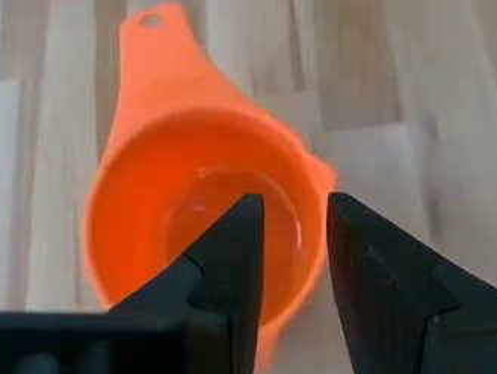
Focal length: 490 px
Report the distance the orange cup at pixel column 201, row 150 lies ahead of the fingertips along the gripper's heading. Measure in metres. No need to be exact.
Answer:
0.09
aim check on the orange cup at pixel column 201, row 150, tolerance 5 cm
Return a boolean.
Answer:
true
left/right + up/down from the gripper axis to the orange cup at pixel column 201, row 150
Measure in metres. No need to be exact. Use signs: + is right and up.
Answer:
-0.03, -0.02
